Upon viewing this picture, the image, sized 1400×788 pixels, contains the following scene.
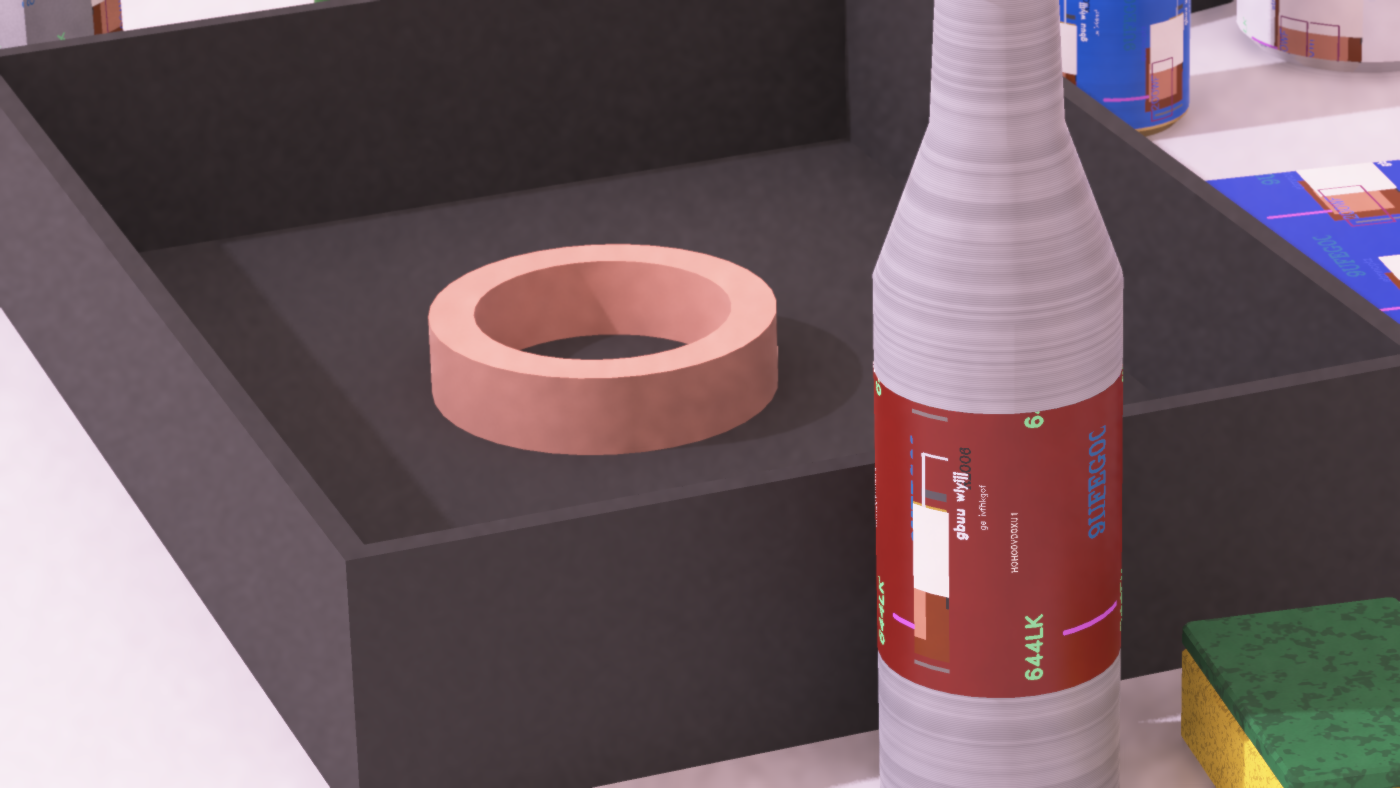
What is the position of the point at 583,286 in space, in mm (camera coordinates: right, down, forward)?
(-35, -32, 1524)

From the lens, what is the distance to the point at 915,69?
63.47 inches

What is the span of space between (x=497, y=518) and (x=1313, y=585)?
0.768 ft

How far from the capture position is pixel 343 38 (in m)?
1.60

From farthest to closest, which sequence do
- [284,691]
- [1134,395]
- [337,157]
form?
[337,157]
[1134,395]
[284,691]

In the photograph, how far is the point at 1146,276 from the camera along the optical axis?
4.821 ft

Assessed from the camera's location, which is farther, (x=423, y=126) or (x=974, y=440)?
(x=423, y=126)

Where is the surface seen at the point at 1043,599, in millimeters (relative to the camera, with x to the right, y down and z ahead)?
(82, 49, 1212)

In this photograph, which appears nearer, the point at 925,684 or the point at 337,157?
the point at 925,684

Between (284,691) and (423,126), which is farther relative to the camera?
(423,126)

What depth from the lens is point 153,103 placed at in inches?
62.43

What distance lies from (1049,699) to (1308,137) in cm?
49.5

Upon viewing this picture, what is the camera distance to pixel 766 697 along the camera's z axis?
50.32 inches

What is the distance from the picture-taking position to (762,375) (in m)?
1.47

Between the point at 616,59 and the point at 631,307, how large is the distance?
13.9cm

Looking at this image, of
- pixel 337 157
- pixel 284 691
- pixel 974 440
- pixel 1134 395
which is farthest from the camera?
pixel 337 157

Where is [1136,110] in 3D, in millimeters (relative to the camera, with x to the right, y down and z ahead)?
(145, -94, 1672)

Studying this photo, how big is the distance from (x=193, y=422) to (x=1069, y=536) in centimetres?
26.5

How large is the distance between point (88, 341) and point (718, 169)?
27.7 centimetres

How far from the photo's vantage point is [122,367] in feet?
4.66

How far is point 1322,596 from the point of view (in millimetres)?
1330

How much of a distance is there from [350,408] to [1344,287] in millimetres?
305

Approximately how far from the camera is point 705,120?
1659mm
